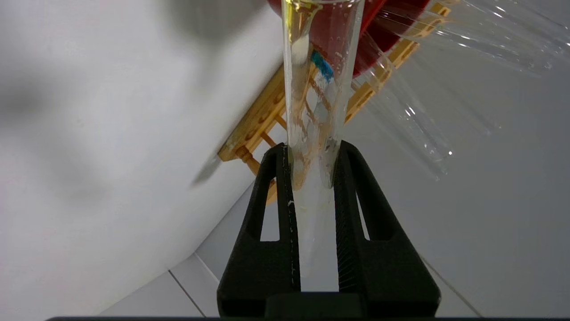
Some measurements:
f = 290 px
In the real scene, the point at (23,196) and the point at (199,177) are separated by 19.7 cm, point to point.
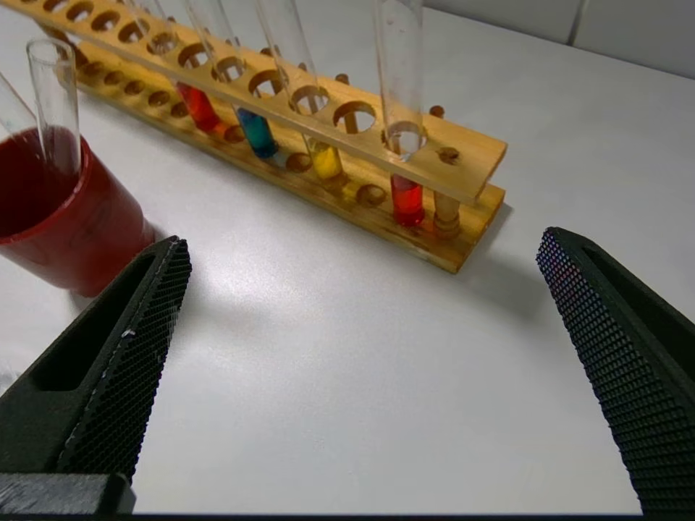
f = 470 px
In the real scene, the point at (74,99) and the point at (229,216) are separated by 13.0 cm, point to point.
